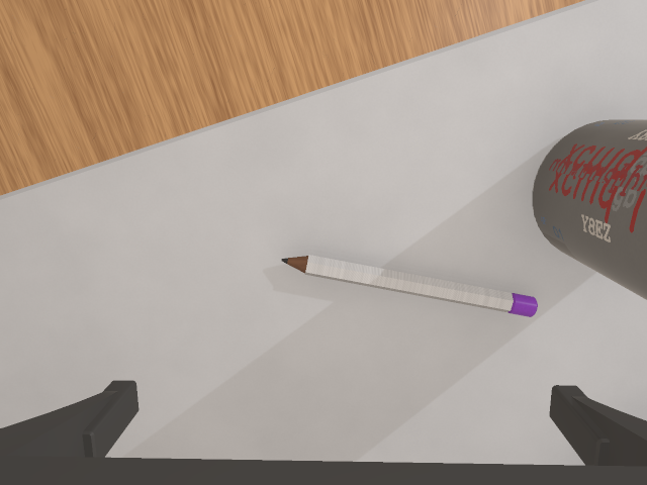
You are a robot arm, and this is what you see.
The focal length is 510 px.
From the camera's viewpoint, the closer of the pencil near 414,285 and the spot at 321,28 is the pencil near 414,285.
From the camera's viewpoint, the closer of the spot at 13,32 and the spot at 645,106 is the spot at 645,106.
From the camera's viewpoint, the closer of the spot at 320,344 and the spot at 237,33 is the spot at 320,344.
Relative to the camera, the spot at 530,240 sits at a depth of 0.247 metres.
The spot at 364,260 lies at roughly 0.250 metres from the camera.
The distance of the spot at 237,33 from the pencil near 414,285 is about 0.922 metres.
